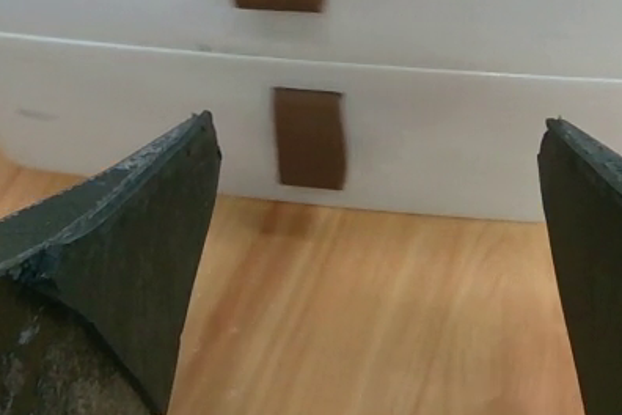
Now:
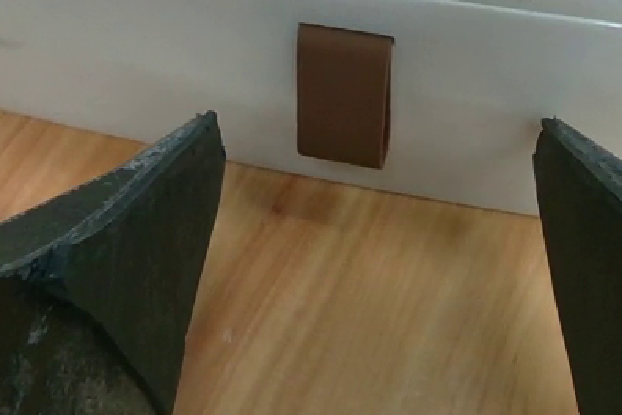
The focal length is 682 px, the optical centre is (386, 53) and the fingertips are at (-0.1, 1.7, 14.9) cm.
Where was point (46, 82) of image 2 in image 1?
[74, 144]
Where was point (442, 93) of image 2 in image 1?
[384, 130]
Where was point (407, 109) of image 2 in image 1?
[358, 144]
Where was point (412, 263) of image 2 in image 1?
[373, 262]
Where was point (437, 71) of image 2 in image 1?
[378, 115]
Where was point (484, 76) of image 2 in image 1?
[413, 115]
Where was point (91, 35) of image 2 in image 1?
[113, 106]
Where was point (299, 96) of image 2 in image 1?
[276, 139]
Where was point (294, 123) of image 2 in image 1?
[274, 159]
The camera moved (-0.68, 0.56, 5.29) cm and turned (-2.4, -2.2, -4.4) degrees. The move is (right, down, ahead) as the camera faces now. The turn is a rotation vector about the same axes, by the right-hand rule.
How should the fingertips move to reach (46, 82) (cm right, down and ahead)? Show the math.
In image 1: (74, 144)
Lens distortion: small
Corrected for the turn = (74, 144) rotated by (2.4, 2.2, 4.4) degrees = (101, 91)
Parallax in x = 101 - 46 = 55 px
Pixels from centre = 101 - 386 = -285 px
Depth = (focal length * move right - pixels from centre * move ahead) / parallax = (682 * (-0.68) - (-285) * 5.29) / 55 = (-463.76 - (-1507.65)) / 55 = 1043.89 / 55 = 19.0 cm
Right of the camera = (x - centre x) * depth / focal length = (46 - 386) * 19.0 / 682 = -9.5 cm
Down from the camera = (y - centre y) * depth / focal length = (82 - 53) * 19.0 / 682 = 0.8 cm
Offset = (right, down, depth) - fingertips = (-9.5, 0.8, 19.0) - (-0.1, 1.7, 14.9) = (-9.4, -0.9, 4.1) cm
Between the fingers? no
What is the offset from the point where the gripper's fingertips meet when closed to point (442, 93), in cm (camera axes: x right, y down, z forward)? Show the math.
In image 1: (384, 130)
Lens distortion: small
Corrected for the turn = (384, 130) rotated by (2.4, 2.2, 4.4) degrees = (405, 102)
Parallax in x = 405 - 442 = -37 px
Pixels from centre = 405 - 386 = 19 px
Depth = (focal length * move right - pixels from centre * move ahead) / parallax = (682 * (-0.68) - 19 * 5.29) / (-37) = (-463.76 - 100.51) / (-37) = -564.27 / (-37) = 15.3 cm
Right of the camera = (x - centre x) * depth / focal length = (442 - 386) * 15.3 / 682 = 1.3 cm
Down from the camera = (y - centre y) * depth / focal length = (93 - 53) * 15.3 / 682 = 0.9 cm
Offset = (right, down, depth) - fingertips = (1.3, 0.9, 15.3) - (-0.1, 1.7, 14.9) = (1.4, -0.8, 0.4) cm
Between the fingers? maybe
